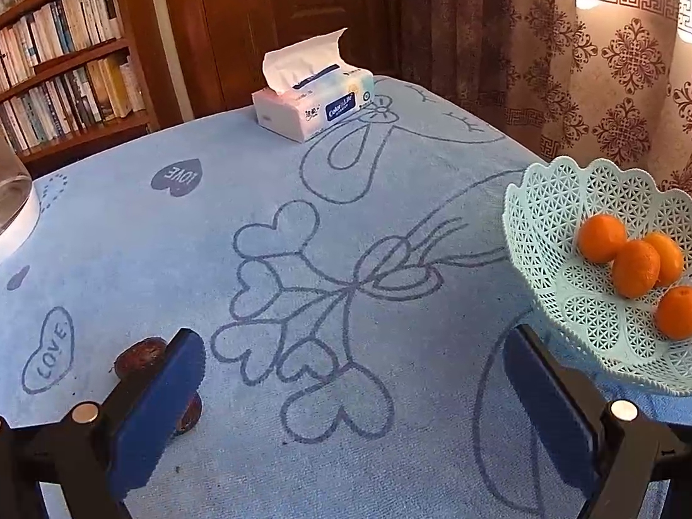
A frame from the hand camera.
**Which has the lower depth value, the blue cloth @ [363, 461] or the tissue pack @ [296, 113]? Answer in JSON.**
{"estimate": "blue cloth"}

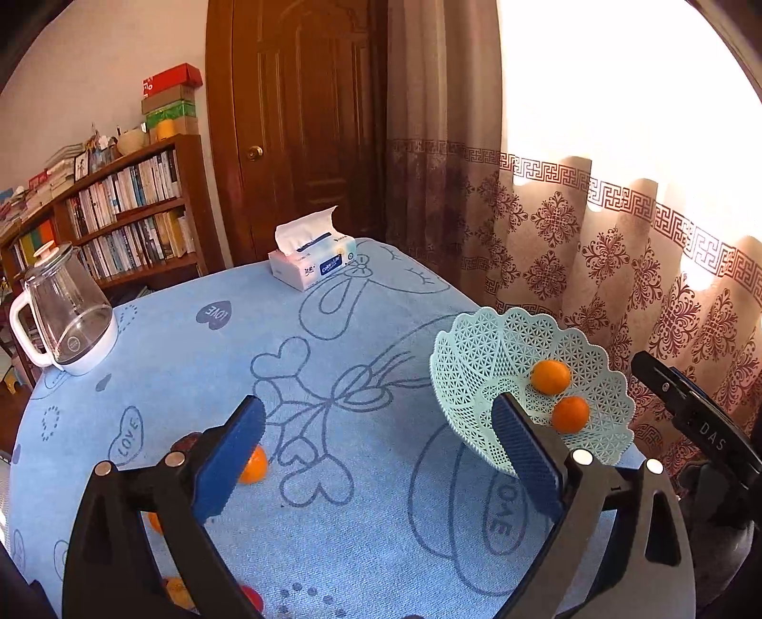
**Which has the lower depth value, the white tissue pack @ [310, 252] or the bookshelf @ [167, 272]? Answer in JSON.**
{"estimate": "white tissue pack"}

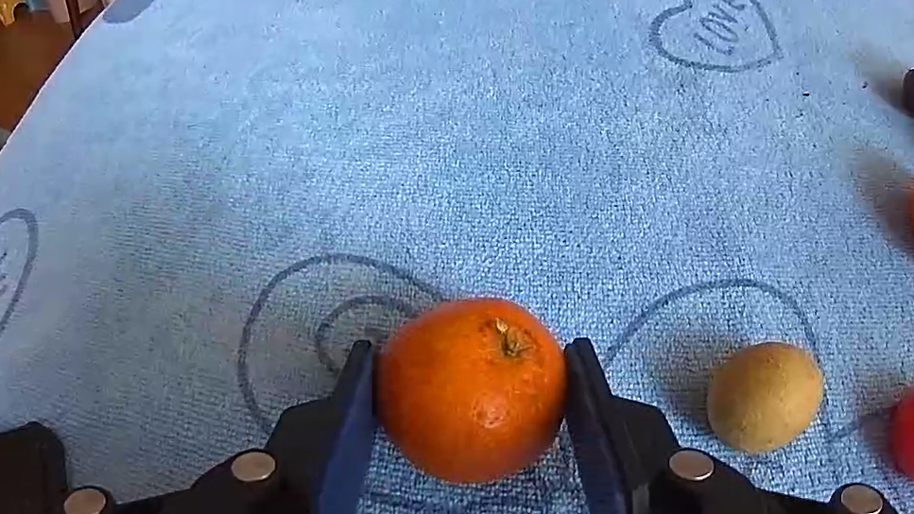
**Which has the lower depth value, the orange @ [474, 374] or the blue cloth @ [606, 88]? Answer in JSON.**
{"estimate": "orange"}

